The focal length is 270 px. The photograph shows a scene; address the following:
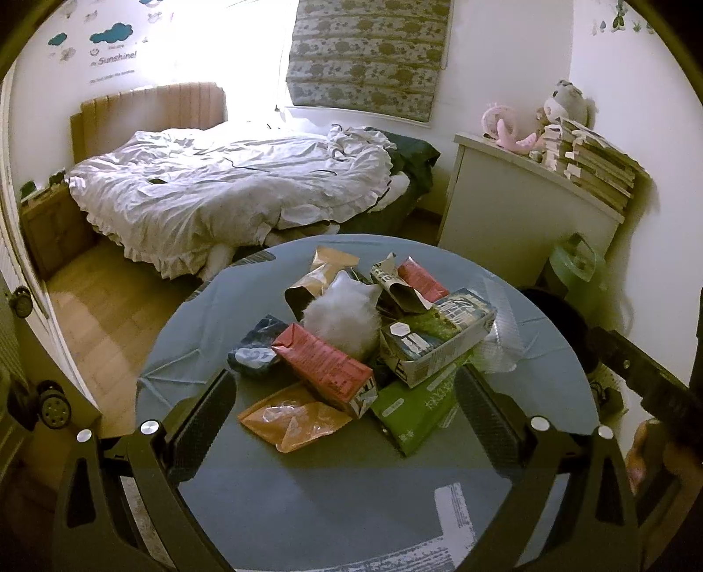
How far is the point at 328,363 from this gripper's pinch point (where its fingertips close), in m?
0.070

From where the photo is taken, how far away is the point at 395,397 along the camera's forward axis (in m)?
0.224

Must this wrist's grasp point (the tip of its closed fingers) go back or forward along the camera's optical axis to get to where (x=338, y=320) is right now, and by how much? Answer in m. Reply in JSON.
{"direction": "forward", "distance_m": 0.097}

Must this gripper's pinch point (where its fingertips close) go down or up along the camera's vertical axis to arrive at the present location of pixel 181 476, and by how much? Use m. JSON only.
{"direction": "down", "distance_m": 0.021}

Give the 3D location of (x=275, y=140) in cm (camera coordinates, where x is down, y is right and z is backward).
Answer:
(-110.1, -50.5, -168.2)

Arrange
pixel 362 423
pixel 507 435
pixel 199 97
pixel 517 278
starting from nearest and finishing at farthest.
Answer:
pixel 507 435 → pixel 362 423 → pixel 517 278 → pixel 199 97

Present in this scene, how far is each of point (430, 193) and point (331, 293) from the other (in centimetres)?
183.5

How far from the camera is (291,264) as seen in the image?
37.5 cm

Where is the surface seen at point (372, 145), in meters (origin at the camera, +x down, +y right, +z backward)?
(-0.813, 0.148, -1.330)

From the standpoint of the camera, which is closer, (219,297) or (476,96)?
(219,297)

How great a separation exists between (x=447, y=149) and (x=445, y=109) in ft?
0.984

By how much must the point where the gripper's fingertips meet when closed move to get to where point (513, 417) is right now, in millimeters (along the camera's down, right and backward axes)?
(4, 54, 63)

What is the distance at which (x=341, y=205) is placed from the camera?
0.813 meters

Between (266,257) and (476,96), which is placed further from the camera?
(476,96)

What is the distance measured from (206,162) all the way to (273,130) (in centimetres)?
89.3

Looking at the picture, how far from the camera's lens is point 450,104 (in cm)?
139.7

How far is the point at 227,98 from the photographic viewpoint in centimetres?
201.3

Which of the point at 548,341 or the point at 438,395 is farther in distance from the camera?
the point at 548,341

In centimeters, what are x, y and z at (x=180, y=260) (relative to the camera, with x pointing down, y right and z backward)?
(-9.2, -46.0, -65.1)

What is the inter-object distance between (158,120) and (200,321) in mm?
2367

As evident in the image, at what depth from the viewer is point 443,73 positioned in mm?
1287

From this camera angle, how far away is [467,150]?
24.61 inches

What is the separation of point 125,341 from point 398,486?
111.8 cm

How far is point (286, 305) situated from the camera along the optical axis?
318 mm

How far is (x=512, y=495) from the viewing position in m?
0.040

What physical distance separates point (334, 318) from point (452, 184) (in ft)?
2.197

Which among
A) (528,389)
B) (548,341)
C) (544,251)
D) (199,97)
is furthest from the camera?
(199,97)
